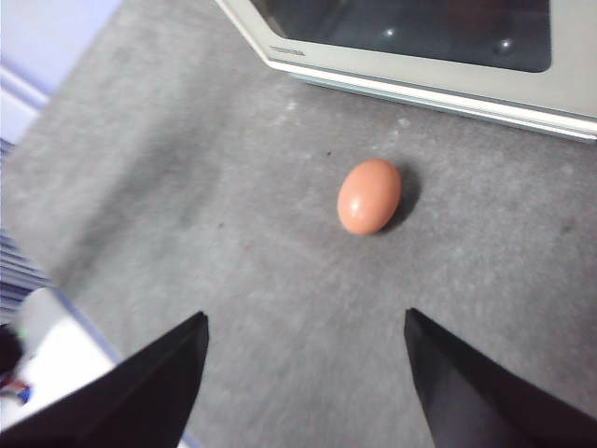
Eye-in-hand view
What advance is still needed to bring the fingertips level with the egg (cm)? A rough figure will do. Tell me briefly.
About 18 centimeters along the axis.

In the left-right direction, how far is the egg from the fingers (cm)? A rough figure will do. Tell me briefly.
5 centimeters right, more or less.

